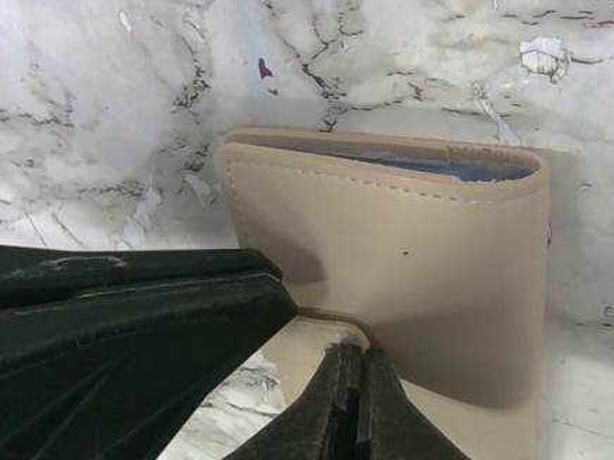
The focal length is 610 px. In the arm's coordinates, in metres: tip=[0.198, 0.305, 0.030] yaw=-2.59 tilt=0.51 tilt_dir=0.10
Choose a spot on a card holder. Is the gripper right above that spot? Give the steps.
Card holder: pixel (397, 222)
Where the gripper would land: (399, 314)
Offset right in the picture ≈ 0.009 m
Offset up in the picture ≈ 0.041 m
Picture right, in the arm's axes = (cos(yaw), sin(yaw)) = (cos(-2.59), sin(-2.59)) = (-0.852, -0.524)
Picture up, in the arm's axes = (-sin(yaw), cos(yaw)) = (0.524, -0.852)
Move = offset right × picture right + offset up × picture up = 0.009 × (-0.852, -0.524) + 0.041 × (0.524, -0.852) = (0.014, -0.040) m
Goal = tip + move = (0.198, 0.305) + (0.014, -0.040) = (0.212, 0.265) m
Distance to move = √(0.014² + (-0.040)²) = 0.042 m
Lined up (within 0.02 m)? 0.042 ≥ 0.02, so no
